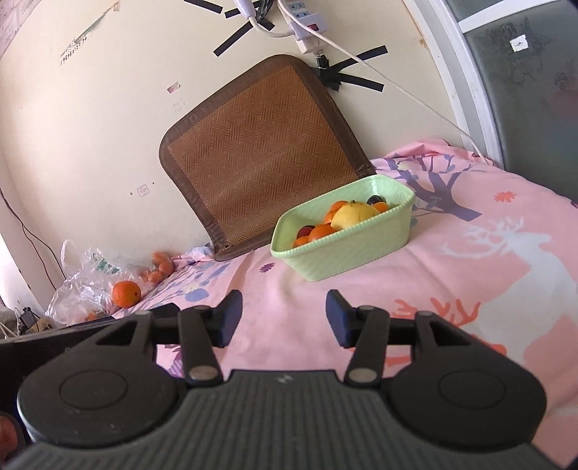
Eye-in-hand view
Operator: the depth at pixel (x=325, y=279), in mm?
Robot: Depth: 299 mm.
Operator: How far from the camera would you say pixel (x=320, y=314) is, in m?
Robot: Its depth is about 0.248 m.
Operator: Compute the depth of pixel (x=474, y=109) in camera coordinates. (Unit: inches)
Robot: That's 16.6 in.
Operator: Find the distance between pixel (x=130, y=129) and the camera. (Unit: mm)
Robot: Roughly 548 mm from the viewpoint.
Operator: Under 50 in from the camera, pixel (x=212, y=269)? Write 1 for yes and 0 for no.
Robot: 1
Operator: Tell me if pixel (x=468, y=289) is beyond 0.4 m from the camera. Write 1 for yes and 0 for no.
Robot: 0
